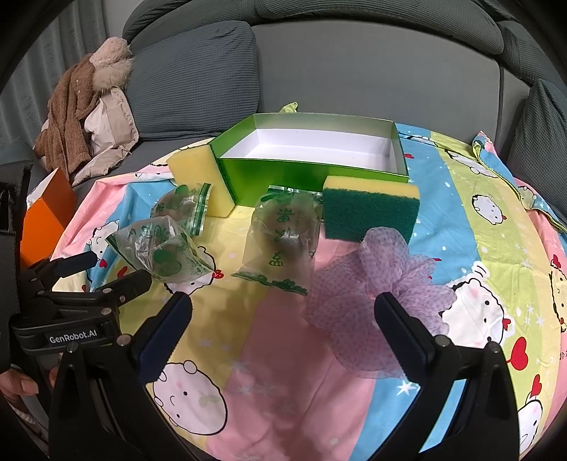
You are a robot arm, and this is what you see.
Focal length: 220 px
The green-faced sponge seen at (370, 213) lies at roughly 7.4 inches from the camera.
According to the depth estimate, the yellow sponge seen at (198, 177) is 9.2 inches from the camera.
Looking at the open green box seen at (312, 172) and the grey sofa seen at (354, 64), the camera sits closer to the open green box.
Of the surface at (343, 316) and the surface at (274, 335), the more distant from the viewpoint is the surface at (274, 335).
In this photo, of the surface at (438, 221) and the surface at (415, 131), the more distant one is the surface at (415, 131).
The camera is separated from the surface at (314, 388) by 5.1 inches.
